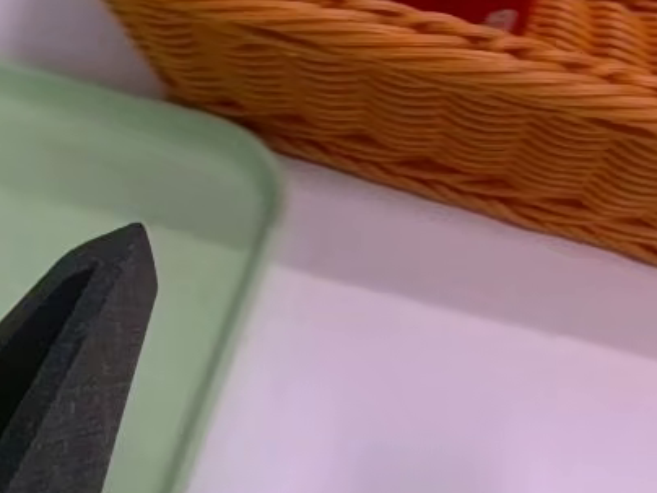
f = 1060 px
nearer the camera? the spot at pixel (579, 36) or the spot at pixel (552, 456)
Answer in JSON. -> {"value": "spot at pixel (552, 456)"}
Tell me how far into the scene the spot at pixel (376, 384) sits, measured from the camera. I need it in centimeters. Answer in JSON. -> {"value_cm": 29.7}
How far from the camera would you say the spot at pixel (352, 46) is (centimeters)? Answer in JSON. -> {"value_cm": 26.4}
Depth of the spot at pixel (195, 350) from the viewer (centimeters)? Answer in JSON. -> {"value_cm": 29.5}
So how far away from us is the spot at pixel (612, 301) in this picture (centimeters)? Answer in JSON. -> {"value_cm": 32.7}
